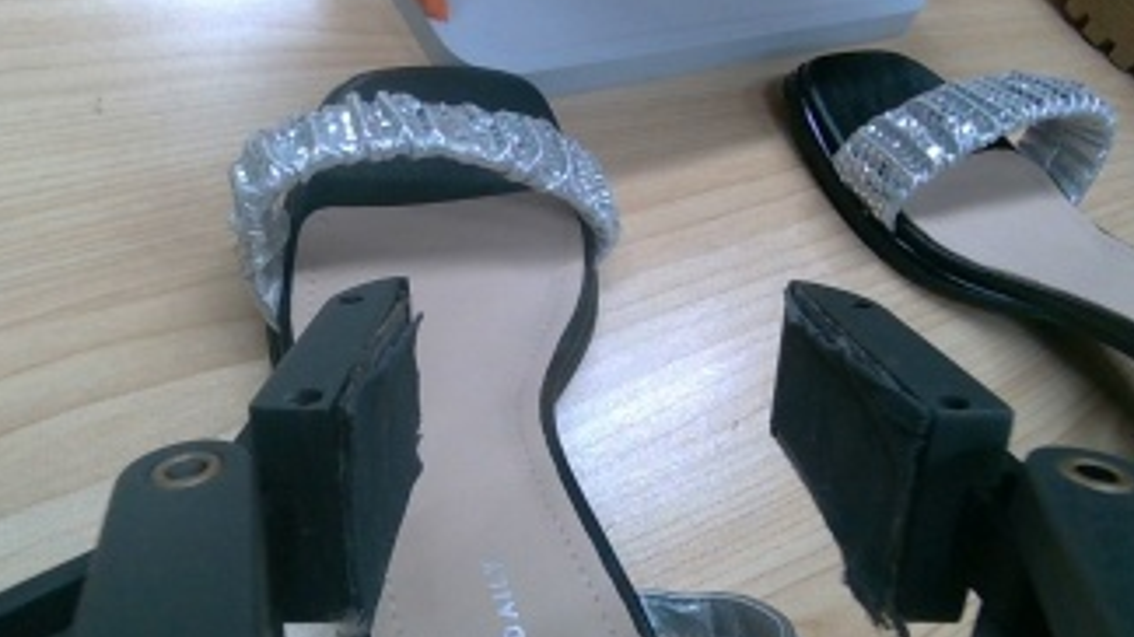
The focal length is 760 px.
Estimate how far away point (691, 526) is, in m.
0.193
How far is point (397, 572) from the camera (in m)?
0.132
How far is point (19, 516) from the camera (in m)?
0.157
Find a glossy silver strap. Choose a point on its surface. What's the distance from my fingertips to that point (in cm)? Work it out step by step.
Where the fingertips would meet: at (616, 363), depth ≈ 11.2 cm
Glossy silver strap: at (1041, 110), depth ≈ 24.8 cm
Forward = object depth - fingertip depth = 24.8 - 11.2 = 13.6 cm
Right of the fingertips ≈ 15.2 cm
Down from the fingertips ≈ -8.1 cm
Total distance = √(forward² + right² + down²) = √(13.6² + 15.2² + (-8.1)²) = 21.9 cm
